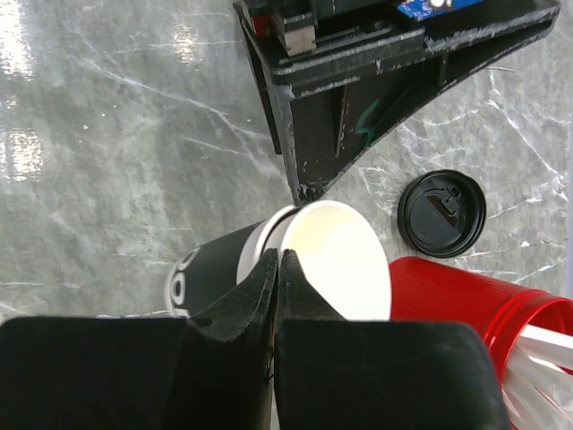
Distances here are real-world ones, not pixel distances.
direct distance point <256, 13>–point <372, 108> = 0.058 m.
point <150, 301> camera range = 0.287 m.
estimated depth of point <372, 108> = 0.142 m.
point <53, 91>-point <543, 149> closer to camera = Point <53, 91>.
distance point <543, 149> to point <273, 63> = 0.492 m.
point <273, 63> depth from viewpoint = 0.108 m.
distance from point <325, 166> to point <150, 301> = 0.206 m.
farther item, point <325, 166> vs point <256, 13> = Point <325, 166>.
